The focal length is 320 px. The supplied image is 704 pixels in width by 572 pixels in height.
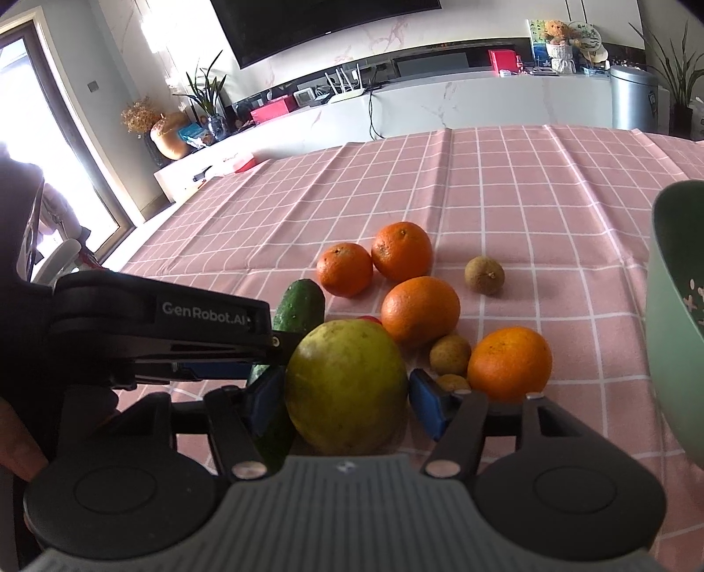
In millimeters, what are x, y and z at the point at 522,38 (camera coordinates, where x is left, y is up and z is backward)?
(-922, 1354, -1137)

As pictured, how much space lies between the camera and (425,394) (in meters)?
0.106

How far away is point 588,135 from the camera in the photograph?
0.345 m

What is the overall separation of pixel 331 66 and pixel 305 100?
10.59 inches

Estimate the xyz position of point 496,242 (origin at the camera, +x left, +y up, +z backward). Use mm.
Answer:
(-122, 44, -248)

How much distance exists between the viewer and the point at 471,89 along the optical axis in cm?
126.0

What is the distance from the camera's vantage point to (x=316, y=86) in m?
1.675

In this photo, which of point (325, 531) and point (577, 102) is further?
point (577, 102)

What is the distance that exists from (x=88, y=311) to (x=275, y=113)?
6.733 feet

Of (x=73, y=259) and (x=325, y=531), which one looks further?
(x=73, y=259)

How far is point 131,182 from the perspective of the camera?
7.072ft

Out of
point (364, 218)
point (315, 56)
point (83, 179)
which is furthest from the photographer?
point (83, 179)

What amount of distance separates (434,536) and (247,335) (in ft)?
0.315

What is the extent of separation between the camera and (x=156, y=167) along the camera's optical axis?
7.409 feet

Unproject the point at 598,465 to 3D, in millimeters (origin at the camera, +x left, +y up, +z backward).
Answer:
(-52, -35, -47)

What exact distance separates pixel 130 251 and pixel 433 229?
230.5 centimetres

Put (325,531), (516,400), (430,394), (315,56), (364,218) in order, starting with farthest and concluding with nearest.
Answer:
(315,56), (364,218), (516,400), (430,394), (325,531)

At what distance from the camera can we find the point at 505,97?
1.224 m

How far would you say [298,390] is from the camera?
0.121 metres

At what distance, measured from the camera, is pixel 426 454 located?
0.490 feet

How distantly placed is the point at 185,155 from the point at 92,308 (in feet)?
8.019

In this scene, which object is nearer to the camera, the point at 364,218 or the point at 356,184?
the point at 364,218

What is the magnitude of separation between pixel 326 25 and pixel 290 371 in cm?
186.6
